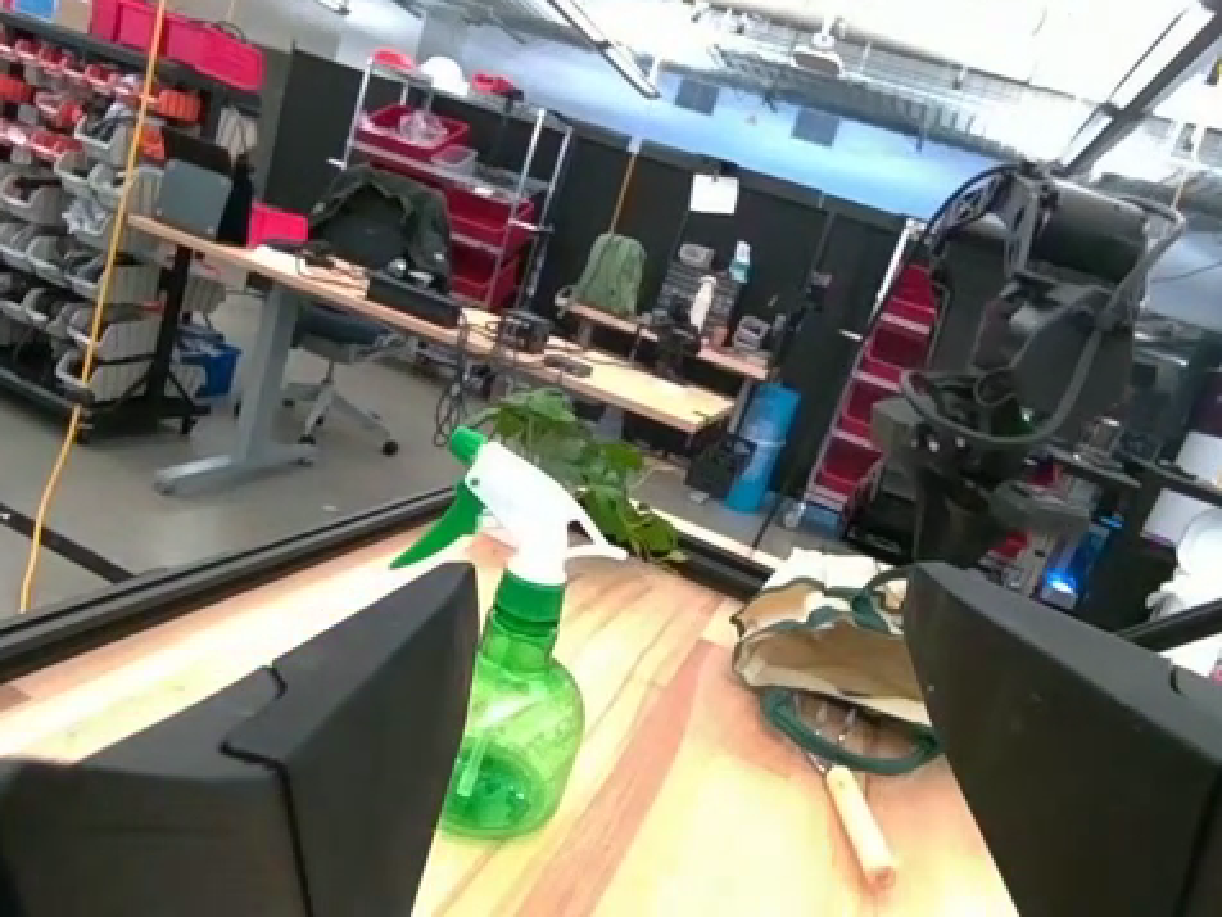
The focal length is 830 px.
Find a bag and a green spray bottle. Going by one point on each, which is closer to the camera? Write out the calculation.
Bag: at (612, 273), depth ≈ 399.4 cm
Green spray bottle: at (522, 735), depth ≈ 36.8 cm
Depths: 36.8 < 399.4
Closer: green spray bottle
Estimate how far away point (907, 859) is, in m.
0.460
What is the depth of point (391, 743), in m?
0.077
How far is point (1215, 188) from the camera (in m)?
4.054
